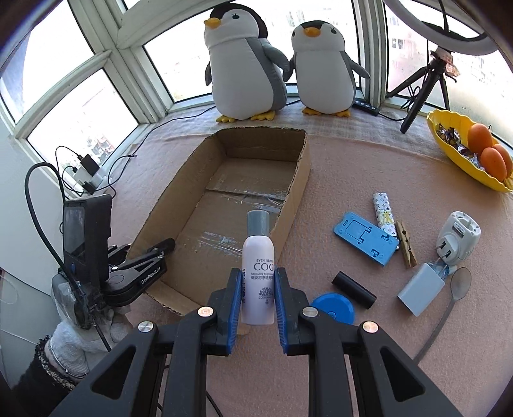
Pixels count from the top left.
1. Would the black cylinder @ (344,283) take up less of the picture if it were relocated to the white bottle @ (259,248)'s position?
no
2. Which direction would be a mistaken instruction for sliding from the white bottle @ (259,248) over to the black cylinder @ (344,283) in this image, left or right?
left
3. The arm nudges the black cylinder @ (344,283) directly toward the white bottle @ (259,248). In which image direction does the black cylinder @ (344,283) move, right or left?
left
